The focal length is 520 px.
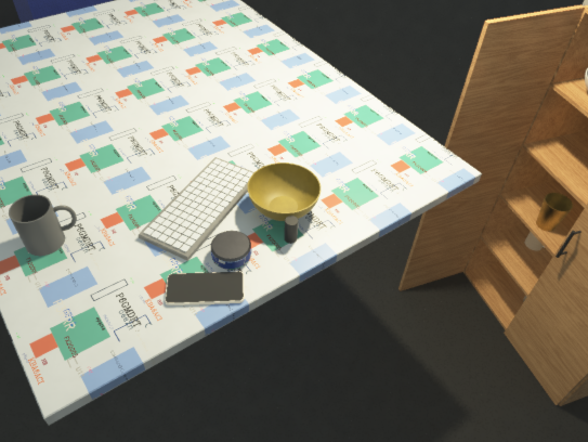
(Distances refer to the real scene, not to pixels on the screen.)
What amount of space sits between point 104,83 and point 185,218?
63.0 centimetres

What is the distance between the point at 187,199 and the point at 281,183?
0.725ft

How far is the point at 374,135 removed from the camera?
1415mm

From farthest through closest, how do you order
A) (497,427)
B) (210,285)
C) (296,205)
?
(497,427), (296,205), (210,285)

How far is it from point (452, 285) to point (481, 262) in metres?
0.169

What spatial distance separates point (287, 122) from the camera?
1.438 m

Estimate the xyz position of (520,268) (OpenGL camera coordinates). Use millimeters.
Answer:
(855, -178, -1979)

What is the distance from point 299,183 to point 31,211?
23.05 inches

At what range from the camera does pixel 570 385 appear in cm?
177.3

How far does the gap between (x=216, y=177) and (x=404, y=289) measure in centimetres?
119.5

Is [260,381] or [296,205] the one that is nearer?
[296,205]

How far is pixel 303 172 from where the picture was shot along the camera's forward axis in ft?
4.007

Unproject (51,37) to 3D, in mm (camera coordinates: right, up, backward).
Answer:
(-791, 599, -1699)

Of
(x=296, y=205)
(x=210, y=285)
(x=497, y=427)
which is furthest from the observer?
(x=497, y=427)

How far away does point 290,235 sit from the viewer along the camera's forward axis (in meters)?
1.121

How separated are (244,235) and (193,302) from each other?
0.180 meters

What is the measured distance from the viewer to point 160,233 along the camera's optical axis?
3.682 feet

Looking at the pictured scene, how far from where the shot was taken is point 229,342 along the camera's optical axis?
1.980 m

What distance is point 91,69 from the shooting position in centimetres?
157.8

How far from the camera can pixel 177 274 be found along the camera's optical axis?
106.0 cm

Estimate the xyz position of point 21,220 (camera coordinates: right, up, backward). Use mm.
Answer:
(-567, 1, -1079)

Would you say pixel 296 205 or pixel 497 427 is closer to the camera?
pixel 296 205
